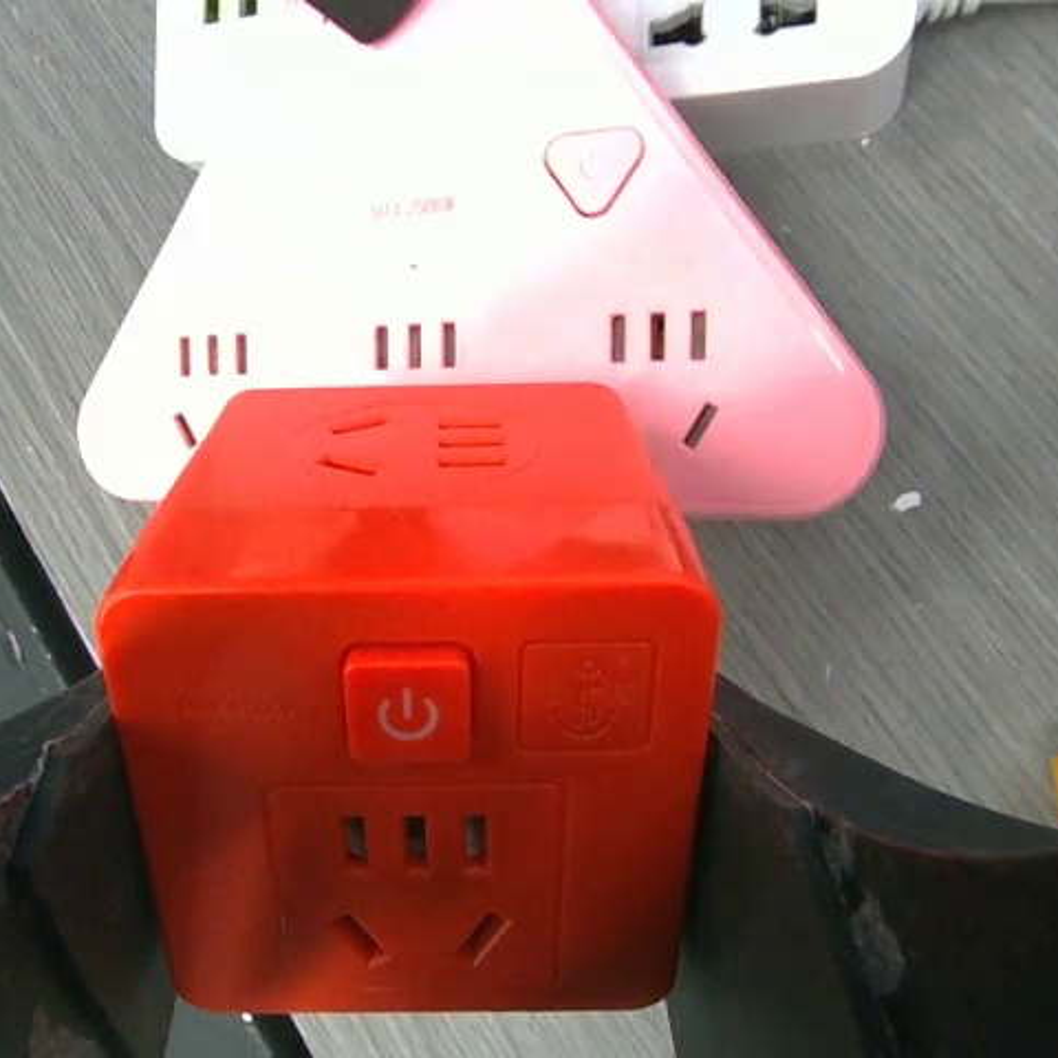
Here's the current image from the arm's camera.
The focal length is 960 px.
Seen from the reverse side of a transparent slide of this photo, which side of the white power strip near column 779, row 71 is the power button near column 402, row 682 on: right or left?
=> right
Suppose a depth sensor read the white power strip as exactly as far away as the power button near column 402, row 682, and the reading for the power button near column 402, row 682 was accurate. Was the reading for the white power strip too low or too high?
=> too low
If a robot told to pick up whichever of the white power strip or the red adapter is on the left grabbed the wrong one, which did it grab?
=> the white power strip
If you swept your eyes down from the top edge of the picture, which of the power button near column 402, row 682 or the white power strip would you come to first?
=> the white power strip
